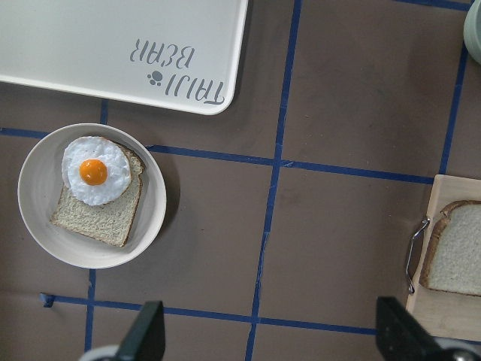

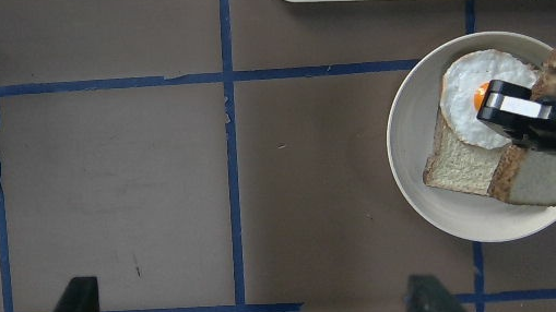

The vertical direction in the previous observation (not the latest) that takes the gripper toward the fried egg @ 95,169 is up.
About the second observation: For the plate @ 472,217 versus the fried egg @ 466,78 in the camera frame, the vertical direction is down.
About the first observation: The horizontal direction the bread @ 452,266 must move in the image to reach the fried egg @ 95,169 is left.
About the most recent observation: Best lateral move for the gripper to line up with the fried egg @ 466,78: right.
